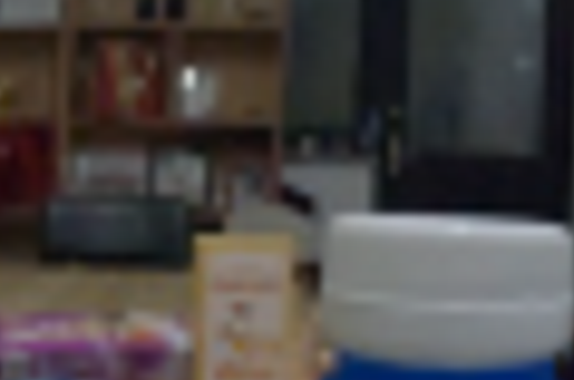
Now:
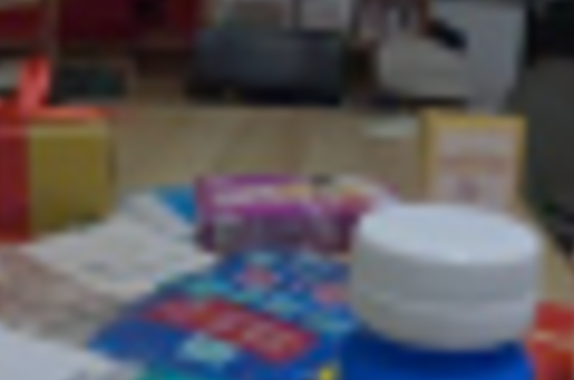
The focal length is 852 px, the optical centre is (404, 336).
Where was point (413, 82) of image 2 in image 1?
hidden
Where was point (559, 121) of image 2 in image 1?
hidden
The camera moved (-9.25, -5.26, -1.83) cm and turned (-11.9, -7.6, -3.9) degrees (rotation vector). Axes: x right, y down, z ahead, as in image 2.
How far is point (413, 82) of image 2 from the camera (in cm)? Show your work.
Match in image 1: hidden, so can't triangulate
Depth ≈ 268.4 cm
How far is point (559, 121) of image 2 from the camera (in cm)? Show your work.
Match in image 1: hidden, so can't triangulate
Depth ≈ 282.4 cm
